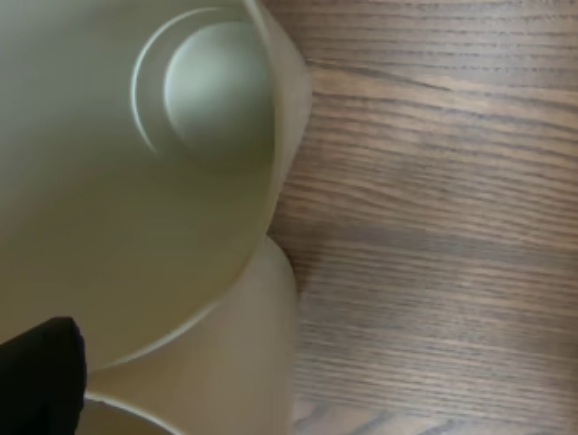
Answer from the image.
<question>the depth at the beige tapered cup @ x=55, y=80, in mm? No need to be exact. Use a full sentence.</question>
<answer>The image puts the beige tapered cup @ x=55, y=80 at a depth of 182 mm.</answer>
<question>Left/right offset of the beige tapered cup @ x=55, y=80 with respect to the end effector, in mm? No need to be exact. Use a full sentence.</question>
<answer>The side-to-side move that centers the gripper on the beige tapered cup @ x=55, y=80 is 99 mm left.</answer>
